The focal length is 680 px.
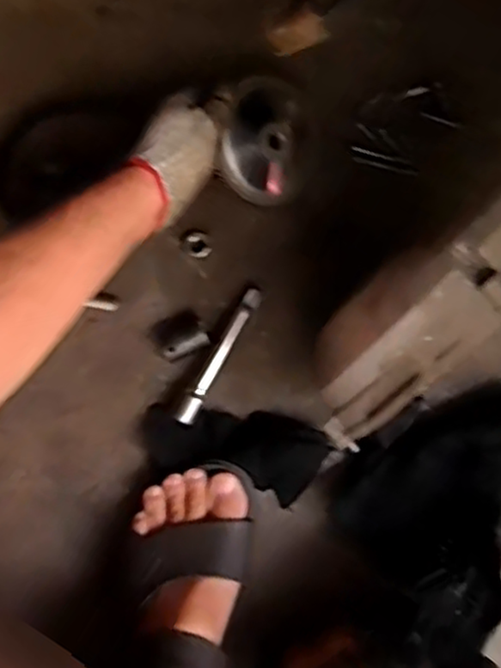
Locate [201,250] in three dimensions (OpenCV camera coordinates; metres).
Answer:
(-0.044, -0.077, 0.610)

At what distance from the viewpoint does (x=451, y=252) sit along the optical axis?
39.9cm

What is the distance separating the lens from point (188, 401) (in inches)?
23.34

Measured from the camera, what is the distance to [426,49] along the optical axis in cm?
59.4

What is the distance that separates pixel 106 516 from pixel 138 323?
0.160 m

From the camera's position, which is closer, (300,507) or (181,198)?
(181,198)

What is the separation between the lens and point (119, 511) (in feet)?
1.962

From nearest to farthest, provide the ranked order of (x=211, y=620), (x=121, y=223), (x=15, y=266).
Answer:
(x=15, y=266)
(x=121, y=223)
(x=211, y=620)

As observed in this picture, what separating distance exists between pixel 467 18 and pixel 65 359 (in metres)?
0.482

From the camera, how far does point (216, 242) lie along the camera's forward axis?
0.612m

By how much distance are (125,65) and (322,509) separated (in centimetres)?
44.7

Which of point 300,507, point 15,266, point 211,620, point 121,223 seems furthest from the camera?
point 300,507

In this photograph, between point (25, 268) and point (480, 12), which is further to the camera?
point (480, 12)

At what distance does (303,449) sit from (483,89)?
14.43 inches

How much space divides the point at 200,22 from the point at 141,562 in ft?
1.614

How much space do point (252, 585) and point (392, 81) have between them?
1.510ft

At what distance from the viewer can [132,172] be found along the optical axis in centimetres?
46.1

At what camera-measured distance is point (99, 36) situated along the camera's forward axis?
62.8 cm

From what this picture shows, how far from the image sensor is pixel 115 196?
44.3 centimetres

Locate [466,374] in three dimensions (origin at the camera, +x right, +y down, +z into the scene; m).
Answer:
(0.188, 0.034, 0.591)

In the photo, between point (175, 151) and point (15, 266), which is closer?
point (15, 266)

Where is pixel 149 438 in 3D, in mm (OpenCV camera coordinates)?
(-85, 86, 609)

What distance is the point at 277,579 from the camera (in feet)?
1.956
